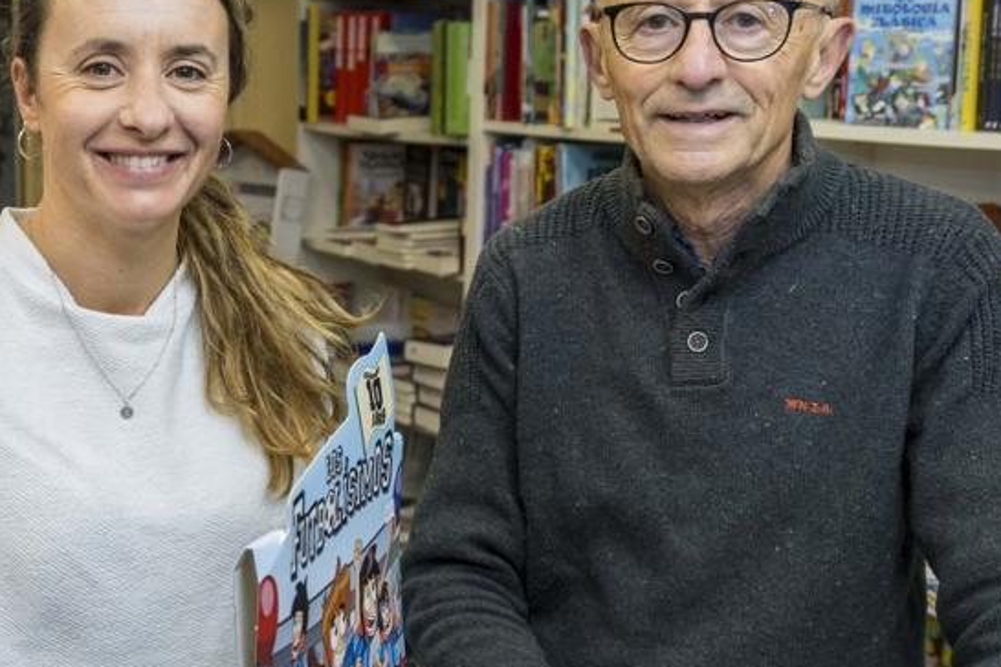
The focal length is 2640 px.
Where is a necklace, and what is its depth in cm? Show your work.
Pixel: (101, 365)
Endpoints: (32, 246), (156, 372)
Size in pixels = √((156 - 32)² + (372 - 246)²) = 177 px
Actual size ≈ 11.5 cm
Depth = focal length × actual size / size in pixels = 2640 × 11.5 / 177 = 171.5 cm
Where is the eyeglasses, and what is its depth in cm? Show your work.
Pixel: (725, 26)
Endpoints: (611, 32), (829, 13)
Size in pixels = √((829 - 611)² + (32 - 13)²) = 219 px
Actual size ≈ 14.3 cm
Depth = focal length × actual size / size in pixels = 2640 × 14.3 / 219 = 172.4 cm
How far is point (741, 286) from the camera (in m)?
1.773
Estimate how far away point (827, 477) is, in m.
1.745
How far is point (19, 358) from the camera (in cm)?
170.6
